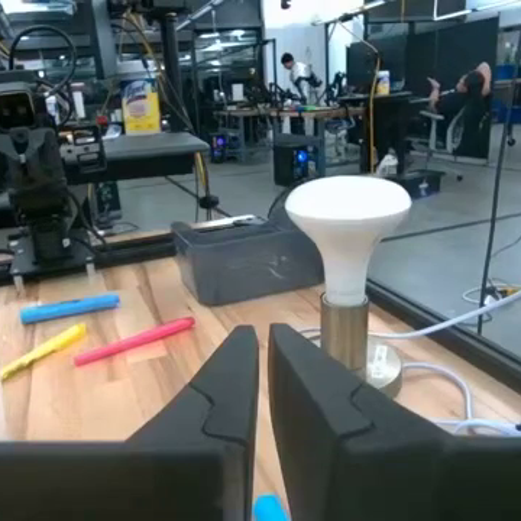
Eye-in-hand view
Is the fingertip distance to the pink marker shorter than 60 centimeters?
Yes.
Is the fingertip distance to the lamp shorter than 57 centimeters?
Yes.
